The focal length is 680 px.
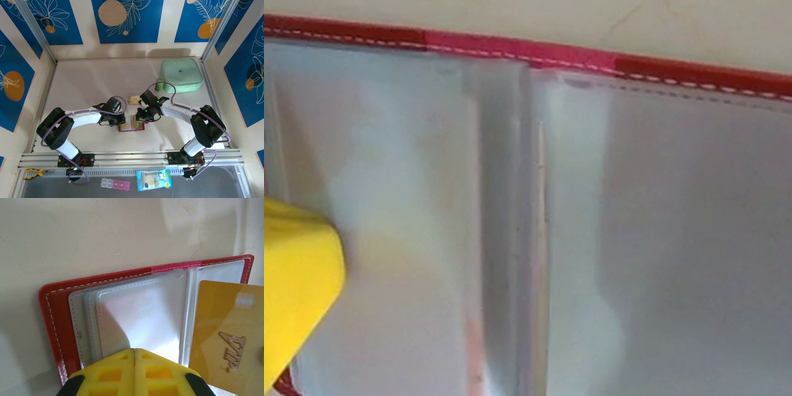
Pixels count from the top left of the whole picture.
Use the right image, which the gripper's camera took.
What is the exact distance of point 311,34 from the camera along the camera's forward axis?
14.9cm

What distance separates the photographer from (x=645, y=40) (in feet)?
0.37

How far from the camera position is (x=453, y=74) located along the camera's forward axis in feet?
0.40

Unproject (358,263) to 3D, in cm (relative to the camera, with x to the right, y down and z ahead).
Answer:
(-3.7, 1.5, 14.9)

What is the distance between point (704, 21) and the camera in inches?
4.18

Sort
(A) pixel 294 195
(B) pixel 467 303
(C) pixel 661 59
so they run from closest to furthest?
(C) pixel 661 59 < (B) pixel 467 303 < (A) pixel 294 195

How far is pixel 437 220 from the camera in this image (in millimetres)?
132

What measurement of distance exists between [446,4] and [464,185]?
34 millimetres

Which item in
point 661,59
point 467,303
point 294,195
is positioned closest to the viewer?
point 661,59

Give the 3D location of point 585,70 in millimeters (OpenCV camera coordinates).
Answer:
(10, -21, 116)

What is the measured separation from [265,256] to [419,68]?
0.04 metres

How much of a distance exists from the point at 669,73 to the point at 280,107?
0.09 meters

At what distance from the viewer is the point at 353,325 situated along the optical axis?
0.514ft

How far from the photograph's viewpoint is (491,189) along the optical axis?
0.13 metres

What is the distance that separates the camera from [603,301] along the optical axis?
4.96 inches

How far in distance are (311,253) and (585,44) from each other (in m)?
0.07

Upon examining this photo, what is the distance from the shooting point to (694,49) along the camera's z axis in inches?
4.26

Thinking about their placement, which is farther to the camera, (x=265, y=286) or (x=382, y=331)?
(x=382, y=331)

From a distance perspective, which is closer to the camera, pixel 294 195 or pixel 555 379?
pixel 555 379

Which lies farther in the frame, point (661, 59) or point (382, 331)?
point (382, 331)

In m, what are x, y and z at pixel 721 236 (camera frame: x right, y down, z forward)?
(0.032, 0.006, 0.113)

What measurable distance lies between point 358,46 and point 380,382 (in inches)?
2.98
